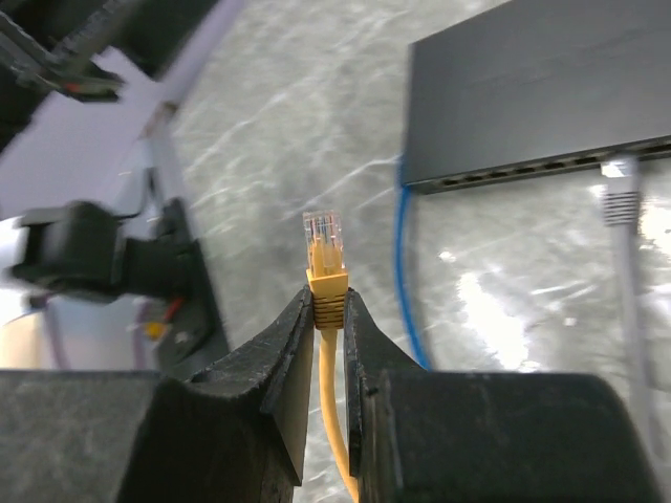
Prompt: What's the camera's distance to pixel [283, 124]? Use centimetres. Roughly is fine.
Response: 40

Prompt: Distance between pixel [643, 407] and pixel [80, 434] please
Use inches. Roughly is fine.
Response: 9

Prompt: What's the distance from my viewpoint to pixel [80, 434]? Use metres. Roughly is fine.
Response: 0.03

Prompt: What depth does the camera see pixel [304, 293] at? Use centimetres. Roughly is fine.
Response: 14

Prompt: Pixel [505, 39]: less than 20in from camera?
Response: yes

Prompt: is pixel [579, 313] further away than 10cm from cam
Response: yes

